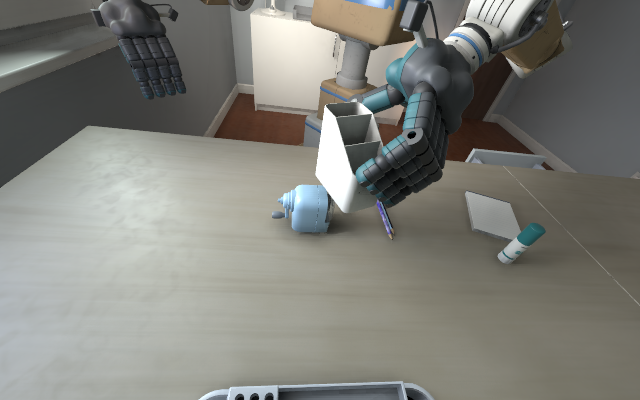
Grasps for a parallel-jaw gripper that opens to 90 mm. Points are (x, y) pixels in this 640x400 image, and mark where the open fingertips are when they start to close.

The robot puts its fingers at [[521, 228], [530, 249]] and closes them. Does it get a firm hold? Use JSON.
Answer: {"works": true}

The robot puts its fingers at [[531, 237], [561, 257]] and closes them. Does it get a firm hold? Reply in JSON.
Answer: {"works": false, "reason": "finger_hits_object"}

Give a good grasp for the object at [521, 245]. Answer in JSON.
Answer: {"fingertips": [[513, 230], [540, 248]]}

